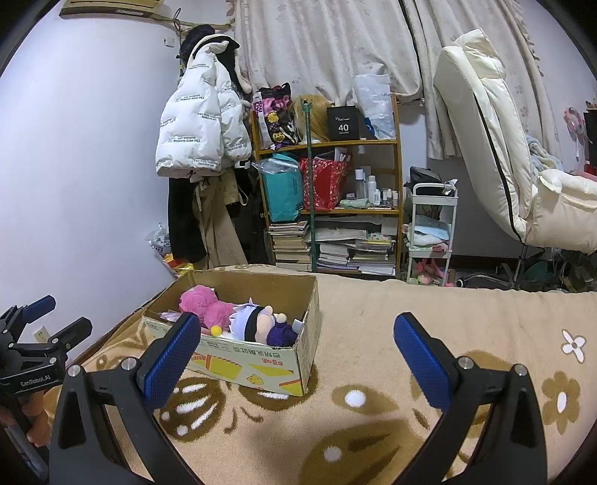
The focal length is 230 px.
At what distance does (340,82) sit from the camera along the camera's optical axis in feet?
3.006

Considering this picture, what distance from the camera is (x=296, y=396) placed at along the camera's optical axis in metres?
0.268

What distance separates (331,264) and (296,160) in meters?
0.551

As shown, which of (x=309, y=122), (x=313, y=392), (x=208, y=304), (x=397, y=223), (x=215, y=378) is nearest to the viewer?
(x=313, y=392)

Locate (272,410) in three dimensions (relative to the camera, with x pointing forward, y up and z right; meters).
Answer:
(0.250, -0.217, -0.033)

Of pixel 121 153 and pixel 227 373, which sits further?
pixel 121 153

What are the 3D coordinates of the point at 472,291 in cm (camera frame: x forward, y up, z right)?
(41.0, -9.9, 39.9)

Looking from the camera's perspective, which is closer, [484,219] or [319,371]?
[319,371]

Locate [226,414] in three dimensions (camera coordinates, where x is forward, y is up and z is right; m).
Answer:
(0.244, -0.229, -0.097)

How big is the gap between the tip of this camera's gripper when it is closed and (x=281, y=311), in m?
0.266

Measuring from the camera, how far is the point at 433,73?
74.6 cm

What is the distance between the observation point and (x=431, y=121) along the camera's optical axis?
34.85 inches

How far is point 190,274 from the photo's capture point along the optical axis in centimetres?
39.6

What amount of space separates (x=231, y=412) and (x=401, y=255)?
40.55 inches

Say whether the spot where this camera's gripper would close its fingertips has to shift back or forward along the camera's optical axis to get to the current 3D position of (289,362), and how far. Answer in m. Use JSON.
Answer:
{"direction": "forward", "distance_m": 0.101}

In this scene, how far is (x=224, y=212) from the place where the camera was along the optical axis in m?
1.149

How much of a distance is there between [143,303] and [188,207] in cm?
64.2

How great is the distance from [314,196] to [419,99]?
2.571 feet

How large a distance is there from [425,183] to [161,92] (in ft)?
5.094

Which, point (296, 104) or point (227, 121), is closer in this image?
point (227, 121)

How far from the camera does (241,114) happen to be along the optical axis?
0.930m

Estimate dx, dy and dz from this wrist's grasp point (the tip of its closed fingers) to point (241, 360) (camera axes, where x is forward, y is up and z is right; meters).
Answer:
(0.119, -0.098, -0.068)

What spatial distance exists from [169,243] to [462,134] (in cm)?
154.2

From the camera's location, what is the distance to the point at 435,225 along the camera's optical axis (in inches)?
36.18

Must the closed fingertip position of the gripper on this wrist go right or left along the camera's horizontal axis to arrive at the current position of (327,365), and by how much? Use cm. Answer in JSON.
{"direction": "right", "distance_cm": 4.3}

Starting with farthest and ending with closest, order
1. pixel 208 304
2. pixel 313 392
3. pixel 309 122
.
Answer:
pixel 309 122
pixel 208 304
pixel 313 392

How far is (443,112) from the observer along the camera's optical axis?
0.821 m
